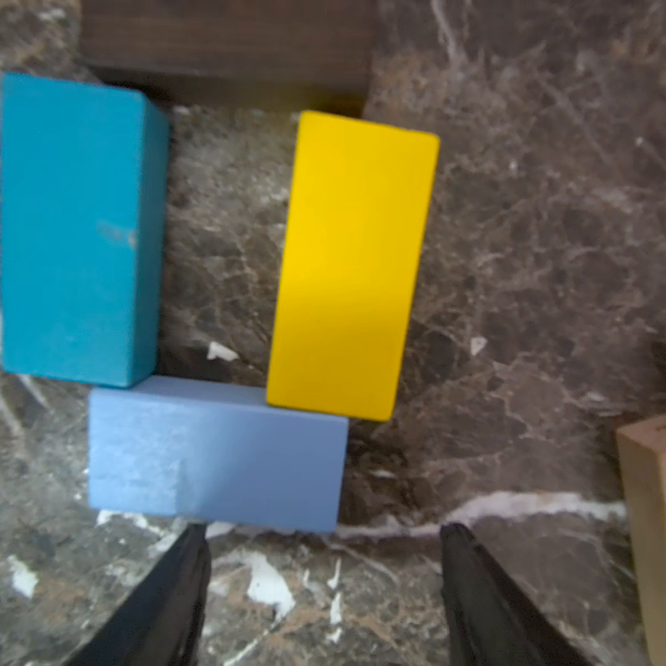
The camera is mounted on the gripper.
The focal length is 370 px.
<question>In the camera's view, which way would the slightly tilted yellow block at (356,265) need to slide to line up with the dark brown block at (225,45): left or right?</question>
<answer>left</answer>
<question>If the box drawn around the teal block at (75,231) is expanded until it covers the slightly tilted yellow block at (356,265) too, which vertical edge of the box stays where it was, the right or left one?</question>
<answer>left</answer>
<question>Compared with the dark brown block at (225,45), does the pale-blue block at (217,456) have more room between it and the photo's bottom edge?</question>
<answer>no</answer>
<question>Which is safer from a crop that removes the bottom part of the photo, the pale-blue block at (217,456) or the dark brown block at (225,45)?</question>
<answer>the dark brown block</answer>
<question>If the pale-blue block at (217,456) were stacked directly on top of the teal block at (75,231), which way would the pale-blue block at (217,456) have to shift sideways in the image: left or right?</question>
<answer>left</answer>
